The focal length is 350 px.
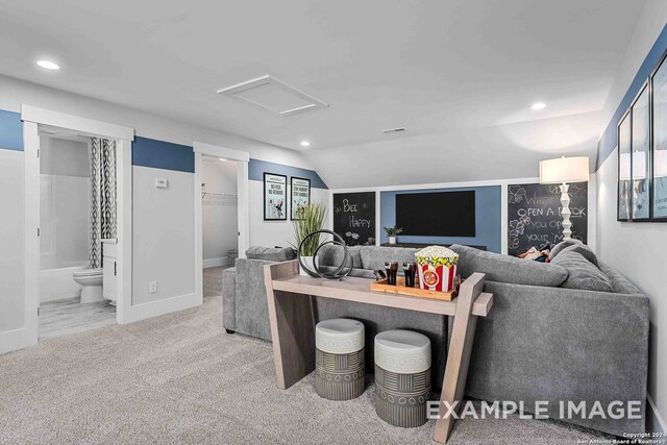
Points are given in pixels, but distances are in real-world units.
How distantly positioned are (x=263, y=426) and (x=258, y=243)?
3774 mm

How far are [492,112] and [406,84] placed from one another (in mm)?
1373

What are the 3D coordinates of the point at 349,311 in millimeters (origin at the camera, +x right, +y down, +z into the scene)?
(112, 614, 2426)

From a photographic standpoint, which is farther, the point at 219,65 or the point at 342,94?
the point at 342,94

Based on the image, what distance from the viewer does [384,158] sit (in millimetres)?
5867

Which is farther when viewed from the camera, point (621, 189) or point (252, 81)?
point (252, 81)

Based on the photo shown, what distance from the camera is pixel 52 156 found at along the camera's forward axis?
16.1 ft

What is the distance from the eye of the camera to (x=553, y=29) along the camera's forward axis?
86.8 inches

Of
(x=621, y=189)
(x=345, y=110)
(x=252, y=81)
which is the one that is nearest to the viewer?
(x=621, y=189)

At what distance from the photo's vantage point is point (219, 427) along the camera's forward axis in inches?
69.9

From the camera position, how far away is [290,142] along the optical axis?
546cm

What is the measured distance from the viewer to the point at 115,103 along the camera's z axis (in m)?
3.58

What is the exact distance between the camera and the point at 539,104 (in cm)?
366

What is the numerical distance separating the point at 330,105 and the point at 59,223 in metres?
4.23

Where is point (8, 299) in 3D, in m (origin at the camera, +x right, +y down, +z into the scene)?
(-2.70, 0.64, 2.91)

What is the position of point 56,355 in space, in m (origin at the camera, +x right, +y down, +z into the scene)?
(-2.15, 1.04, 2.73)

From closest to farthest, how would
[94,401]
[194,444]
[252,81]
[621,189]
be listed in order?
[194,444]
[94,401]
[621,189]
[252,81]

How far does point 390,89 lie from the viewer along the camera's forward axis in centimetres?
322

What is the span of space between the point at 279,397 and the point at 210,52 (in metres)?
2.35

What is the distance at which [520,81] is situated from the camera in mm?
3047

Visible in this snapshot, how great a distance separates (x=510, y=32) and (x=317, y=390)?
254cm

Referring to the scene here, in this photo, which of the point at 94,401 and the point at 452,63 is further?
the point at 452,63

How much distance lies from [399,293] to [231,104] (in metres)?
2.81
